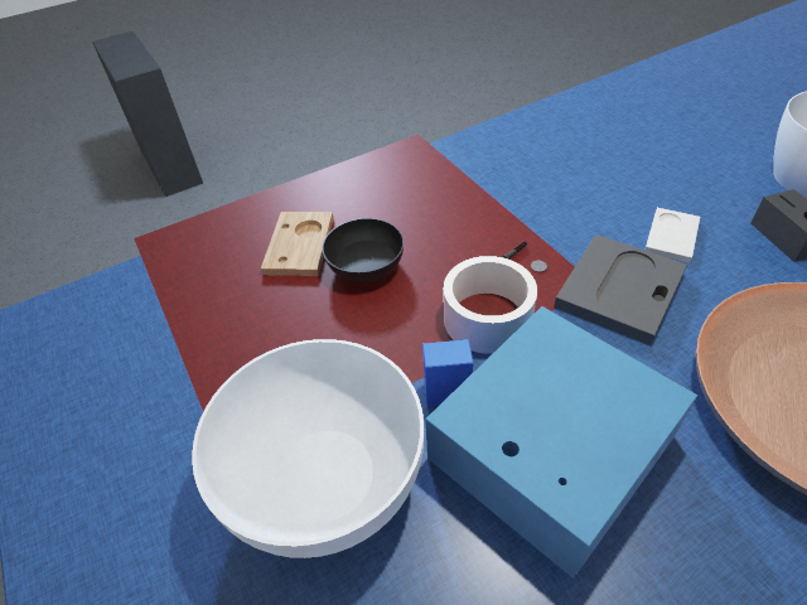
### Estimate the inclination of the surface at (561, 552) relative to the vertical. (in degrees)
Approximately 0 degrees.

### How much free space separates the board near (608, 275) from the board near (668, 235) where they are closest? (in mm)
Approximately 16 millimeters.

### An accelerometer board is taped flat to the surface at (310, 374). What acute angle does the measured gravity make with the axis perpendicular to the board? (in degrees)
Approximately 66 degrees.

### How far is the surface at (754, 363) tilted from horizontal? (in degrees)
Approximately 0 degrees.

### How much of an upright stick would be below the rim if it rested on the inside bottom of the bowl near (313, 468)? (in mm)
Approximately 77 millimeters.

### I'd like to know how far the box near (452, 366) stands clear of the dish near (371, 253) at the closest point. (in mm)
Approximately 137 millimeters.

